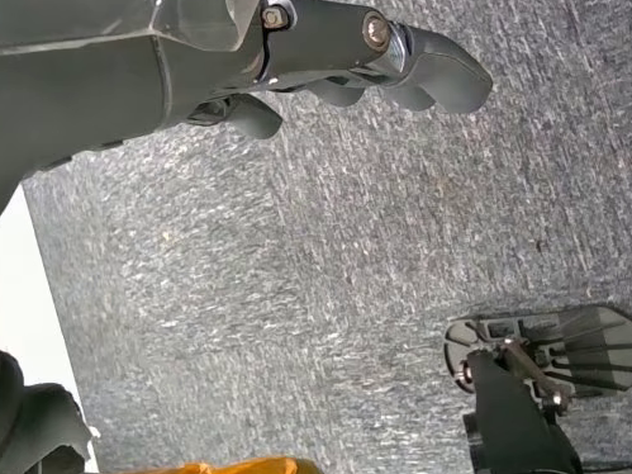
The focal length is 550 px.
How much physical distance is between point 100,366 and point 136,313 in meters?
0.237

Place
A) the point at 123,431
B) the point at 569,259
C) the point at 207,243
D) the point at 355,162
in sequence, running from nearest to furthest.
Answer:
the point at 569,259 < the point at 355,162 < the point at 207,243 < the point at 123,431

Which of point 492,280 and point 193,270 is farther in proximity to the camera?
point 193,270

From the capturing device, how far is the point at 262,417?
990 mm

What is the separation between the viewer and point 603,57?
0.559 metres

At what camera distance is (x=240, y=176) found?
93.2 centimetres

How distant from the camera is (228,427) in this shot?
1.059m

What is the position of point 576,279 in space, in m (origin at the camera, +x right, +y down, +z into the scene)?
(0.298, 0.048, 0.608)

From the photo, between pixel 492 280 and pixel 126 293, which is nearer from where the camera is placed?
pixel 492 280

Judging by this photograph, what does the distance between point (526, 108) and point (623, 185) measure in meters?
0.137

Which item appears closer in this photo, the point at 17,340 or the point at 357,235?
the point at 357,235

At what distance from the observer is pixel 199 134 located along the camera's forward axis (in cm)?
97.9

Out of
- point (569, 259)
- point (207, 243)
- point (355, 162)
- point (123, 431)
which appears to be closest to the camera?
point (569, 259)

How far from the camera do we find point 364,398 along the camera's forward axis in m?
0.835

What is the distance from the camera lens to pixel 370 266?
2.591 feet

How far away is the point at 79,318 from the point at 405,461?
2.978 ft

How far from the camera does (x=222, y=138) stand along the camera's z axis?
0.943m

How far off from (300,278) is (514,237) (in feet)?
1.168

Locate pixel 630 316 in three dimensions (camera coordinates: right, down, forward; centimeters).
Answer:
(34.3, 8.6, 57.7)

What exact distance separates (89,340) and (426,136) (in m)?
1.013

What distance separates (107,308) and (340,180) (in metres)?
0.730

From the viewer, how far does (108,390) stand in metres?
1.320

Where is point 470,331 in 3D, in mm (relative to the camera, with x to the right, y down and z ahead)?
(195, 119, 680)
